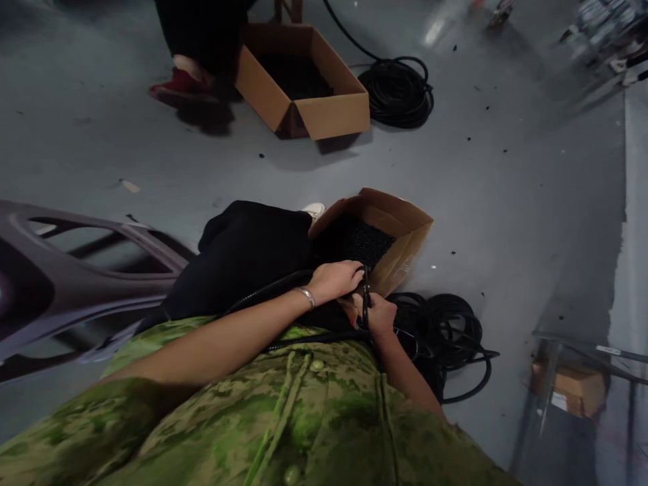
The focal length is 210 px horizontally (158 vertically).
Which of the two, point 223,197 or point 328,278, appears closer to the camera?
point 328,278

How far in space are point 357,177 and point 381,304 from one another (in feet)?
2.73

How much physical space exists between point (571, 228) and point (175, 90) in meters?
2.37

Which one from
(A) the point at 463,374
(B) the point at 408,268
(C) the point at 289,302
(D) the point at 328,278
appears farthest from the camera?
(A) the point at 463,374

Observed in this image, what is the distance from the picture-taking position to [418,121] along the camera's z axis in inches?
43.56

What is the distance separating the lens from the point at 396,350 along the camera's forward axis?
1.208 ft

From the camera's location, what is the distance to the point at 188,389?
0.23 metres

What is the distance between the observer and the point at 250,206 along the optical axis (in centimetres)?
40.9

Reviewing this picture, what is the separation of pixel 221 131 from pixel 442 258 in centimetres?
117.5

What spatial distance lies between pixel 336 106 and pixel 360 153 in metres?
0.28

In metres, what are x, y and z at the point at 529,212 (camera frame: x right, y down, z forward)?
(1.385, -0.276, 1.198)

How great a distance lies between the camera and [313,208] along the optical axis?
83.2cm

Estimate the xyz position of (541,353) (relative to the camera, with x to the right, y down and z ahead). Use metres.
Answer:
(1.195, 0.819, 0.961)

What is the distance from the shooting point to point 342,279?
14.74 inches

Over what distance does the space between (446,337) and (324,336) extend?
2.876ft

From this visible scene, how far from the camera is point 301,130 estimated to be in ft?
2.99

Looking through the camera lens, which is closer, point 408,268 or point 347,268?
point 347,268

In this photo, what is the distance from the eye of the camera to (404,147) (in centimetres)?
107.8

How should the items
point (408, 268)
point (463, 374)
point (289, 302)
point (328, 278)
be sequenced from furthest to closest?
point (463, 374), point (408, 268), point (328, 278), point (289, 302)

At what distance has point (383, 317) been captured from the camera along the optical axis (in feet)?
1.31

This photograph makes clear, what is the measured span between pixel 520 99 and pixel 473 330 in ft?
7.26

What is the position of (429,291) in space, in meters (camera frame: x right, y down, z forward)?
(0.504, 0.312, 0.940)
